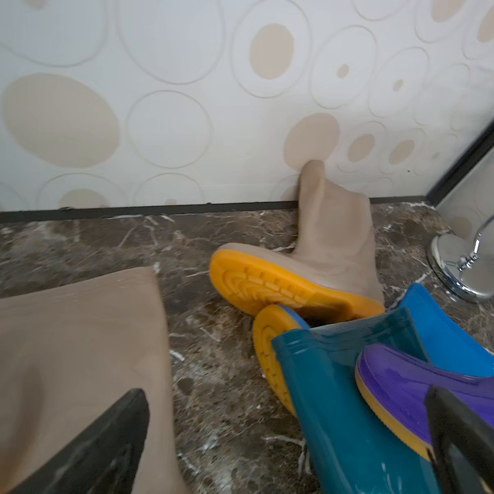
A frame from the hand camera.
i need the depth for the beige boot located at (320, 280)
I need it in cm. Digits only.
33.1

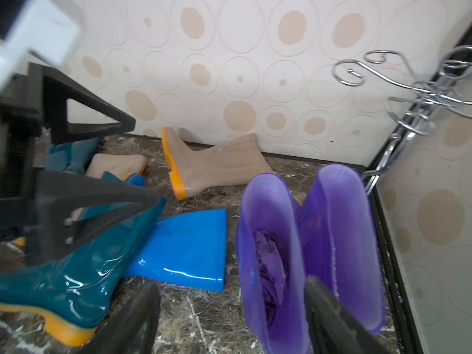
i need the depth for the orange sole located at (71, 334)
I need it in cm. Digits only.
33.1

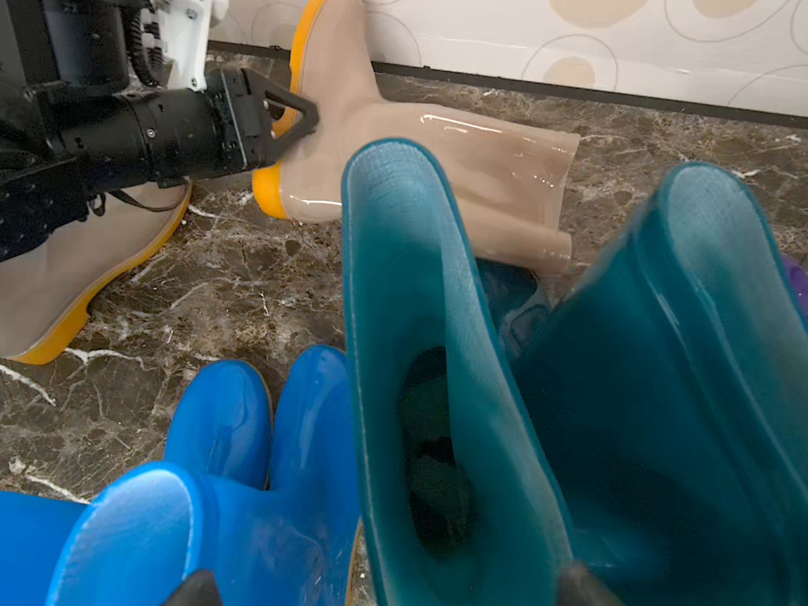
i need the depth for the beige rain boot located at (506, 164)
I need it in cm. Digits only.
41.5

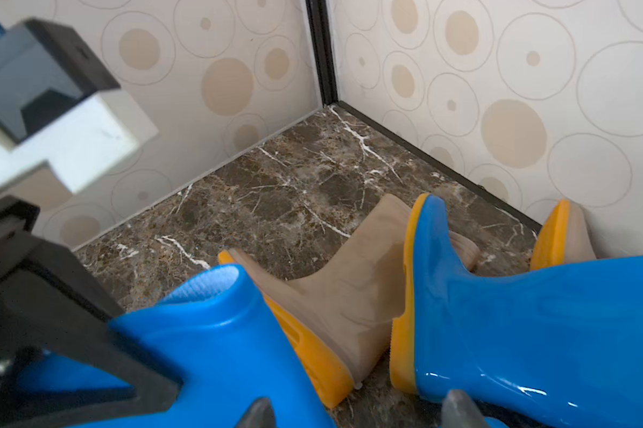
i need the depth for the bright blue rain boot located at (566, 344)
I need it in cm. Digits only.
35.0

